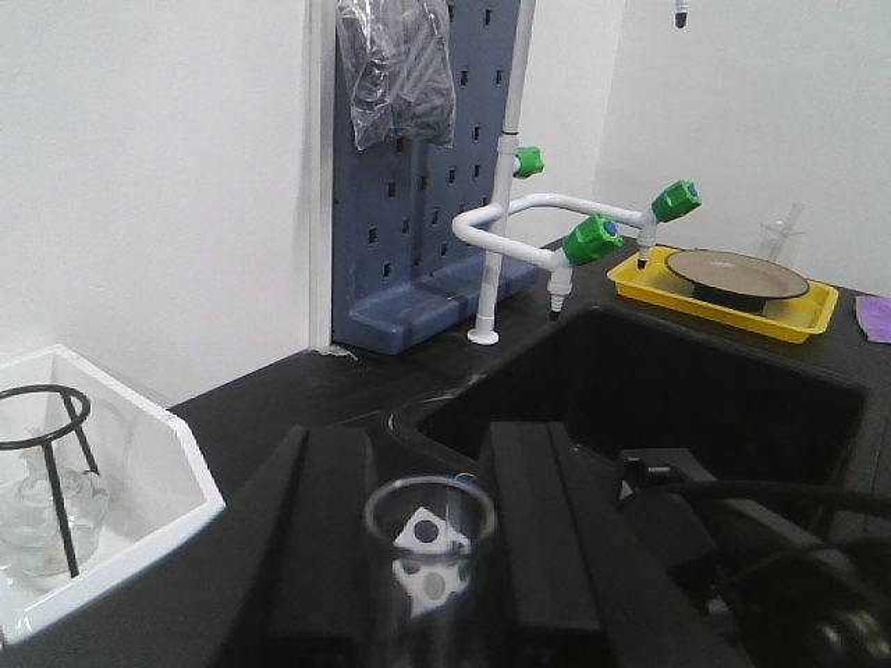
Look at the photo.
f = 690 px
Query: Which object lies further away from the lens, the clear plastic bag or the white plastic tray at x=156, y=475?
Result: The clear plastic bag.
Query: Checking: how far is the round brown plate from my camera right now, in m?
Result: 1.142 metres.
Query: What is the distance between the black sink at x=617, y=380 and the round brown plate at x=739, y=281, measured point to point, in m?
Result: 0.279 metres.
